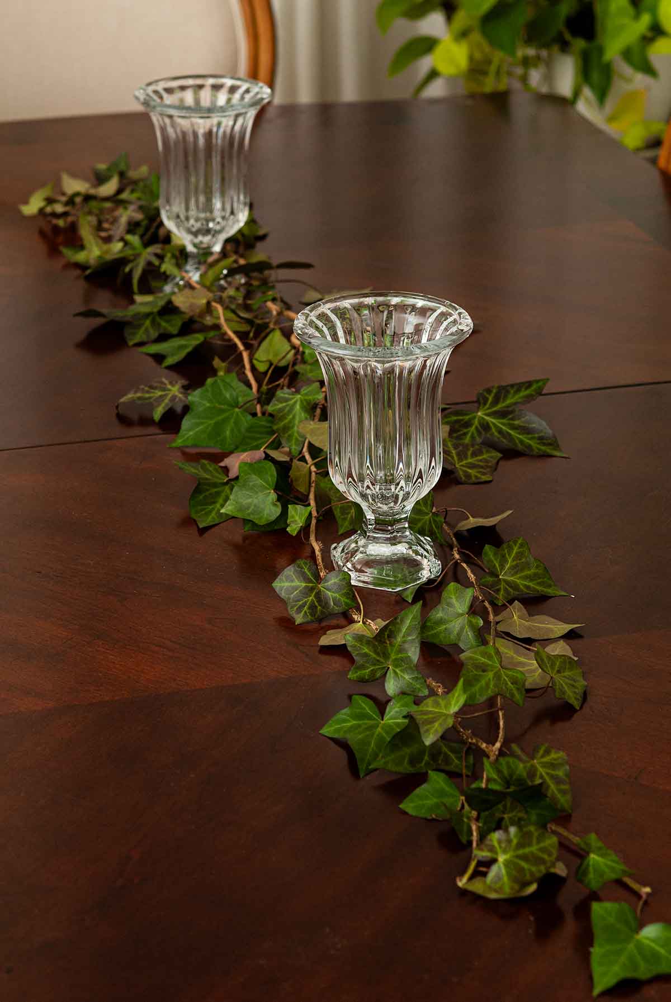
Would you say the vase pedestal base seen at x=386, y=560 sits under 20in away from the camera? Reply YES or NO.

NO

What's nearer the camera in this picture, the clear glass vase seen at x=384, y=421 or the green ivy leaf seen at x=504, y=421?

clear glass vase

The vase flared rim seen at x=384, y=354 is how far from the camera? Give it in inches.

36.3

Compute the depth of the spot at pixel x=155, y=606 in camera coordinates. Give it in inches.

38.2

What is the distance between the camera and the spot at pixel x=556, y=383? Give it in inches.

48.5

